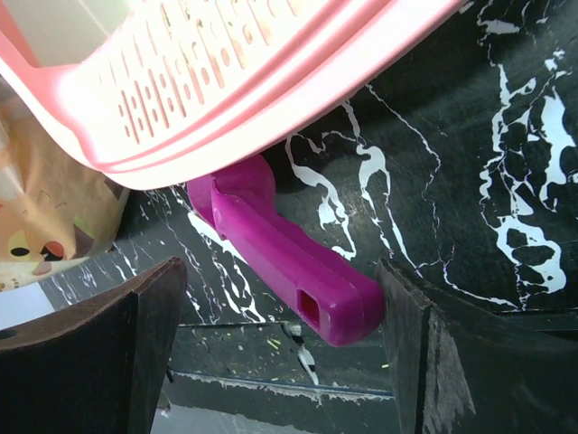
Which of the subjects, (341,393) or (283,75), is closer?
(283,75)

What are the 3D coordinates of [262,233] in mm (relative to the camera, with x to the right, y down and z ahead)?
(-11, 7, 168)

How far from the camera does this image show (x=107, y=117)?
0.190 meters

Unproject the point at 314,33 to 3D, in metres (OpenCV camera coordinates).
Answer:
(0.007, -0.051, 0.110)

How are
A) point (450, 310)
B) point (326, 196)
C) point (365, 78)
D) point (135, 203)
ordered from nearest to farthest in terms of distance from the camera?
point (450, 310) < point (365, 78) < point (326, 196) < point (135, 203)

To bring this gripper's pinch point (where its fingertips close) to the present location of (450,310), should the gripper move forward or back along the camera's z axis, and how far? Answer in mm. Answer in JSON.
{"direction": "back", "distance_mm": 58}

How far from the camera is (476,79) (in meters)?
0.169

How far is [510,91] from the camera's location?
163mm

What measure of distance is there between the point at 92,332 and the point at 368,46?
98mm

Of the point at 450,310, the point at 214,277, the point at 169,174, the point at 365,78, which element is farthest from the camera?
the point at 214,277

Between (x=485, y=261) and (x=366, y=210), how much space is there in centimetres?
7.0

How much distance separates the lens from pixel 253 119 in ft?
0.471

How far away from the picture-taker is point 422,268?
22.6cm

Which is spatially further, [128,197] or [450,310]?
[128,197]

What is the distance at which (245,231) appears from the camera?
0.175 metres

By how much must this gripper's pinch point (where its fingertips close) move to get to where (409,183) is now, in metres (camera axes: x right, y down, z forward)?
(0.068, -0.037, 0.059)

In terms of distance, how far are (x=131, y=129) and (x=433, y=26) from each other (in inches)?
5.39

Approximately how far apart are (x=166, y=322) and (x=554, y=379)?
0.365 feet

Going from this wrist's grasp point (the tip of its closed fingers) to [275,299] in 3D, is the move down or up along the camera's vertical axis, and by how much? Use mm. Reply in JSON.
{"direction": "down", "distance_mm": 49}

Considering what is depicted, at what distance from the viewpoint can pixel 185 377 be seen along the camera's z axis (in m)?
0.503

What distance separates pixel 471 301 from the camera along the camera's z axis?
214 mm

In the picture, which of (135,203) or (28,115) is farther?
(135,203)

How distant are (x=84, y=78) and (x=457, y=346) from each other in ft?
0.668

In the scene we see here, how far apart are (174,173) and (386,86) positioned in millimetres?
113

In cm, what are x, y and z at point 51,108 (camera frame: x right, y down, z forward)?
(-12.1, -5.6, 20.2)

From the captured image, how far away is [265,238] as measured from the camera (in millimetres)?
165

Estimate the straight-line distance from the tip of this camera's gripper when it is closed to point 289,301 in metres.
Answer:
0.014
